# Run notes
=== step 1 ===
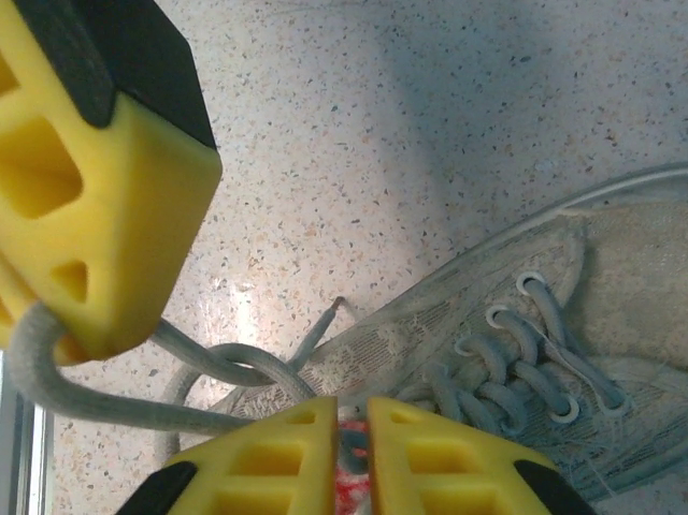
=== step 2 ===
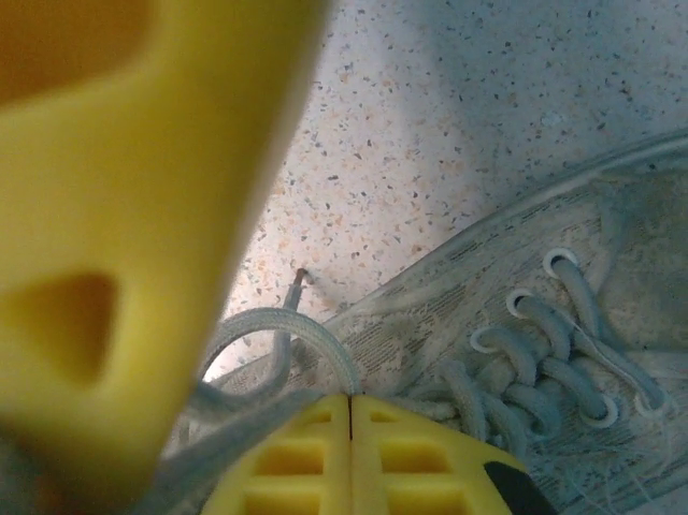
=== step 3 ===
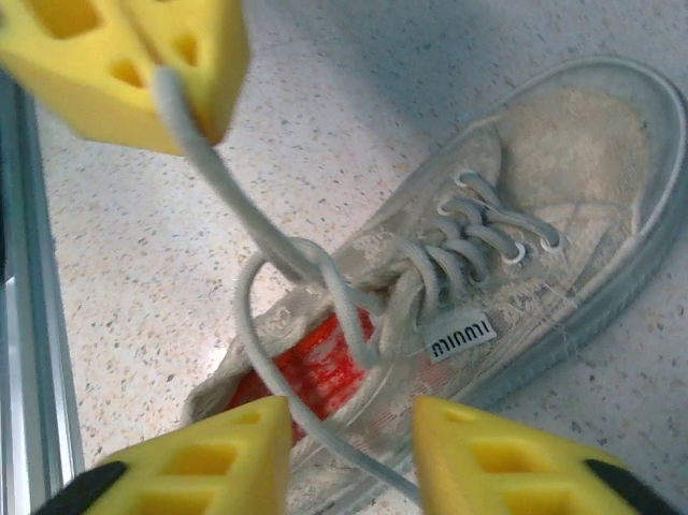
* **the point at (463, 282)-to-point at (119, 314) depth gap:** 12.4 centimetres
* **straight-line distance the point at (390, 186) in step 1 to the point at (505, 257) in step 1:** 8.8 centimetres
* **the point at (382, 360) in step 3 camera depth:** 12.9 centimetres
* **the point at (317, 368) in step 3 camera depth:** 14.5 centimetres
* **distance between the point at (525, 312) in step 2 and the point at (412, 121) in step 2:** 10.5 centimetres
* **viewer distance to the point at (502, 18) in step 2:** 18.8 centimetres
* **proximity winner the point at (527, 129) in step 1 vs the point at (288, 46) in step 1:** the point at (527, 129) in step 1
